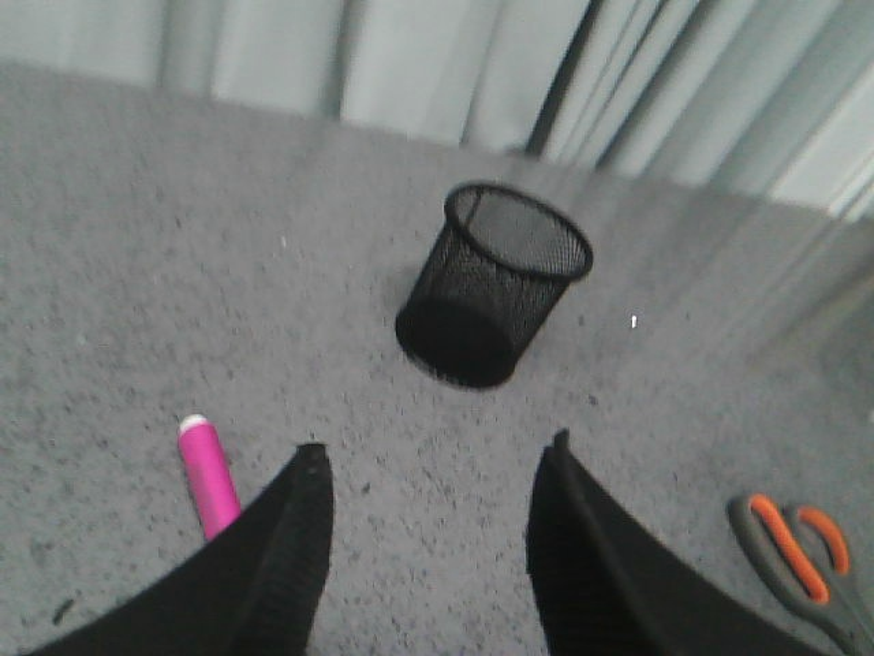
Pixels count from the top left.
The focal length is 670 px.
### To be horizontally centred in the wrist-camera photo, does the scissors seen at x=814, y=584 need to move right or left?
Left.

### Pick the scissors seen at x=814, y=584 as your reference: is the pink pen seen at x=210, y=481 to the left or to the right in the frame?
Left.

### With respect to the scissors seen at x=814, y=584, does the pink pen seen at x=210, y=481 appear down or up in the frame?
Up.

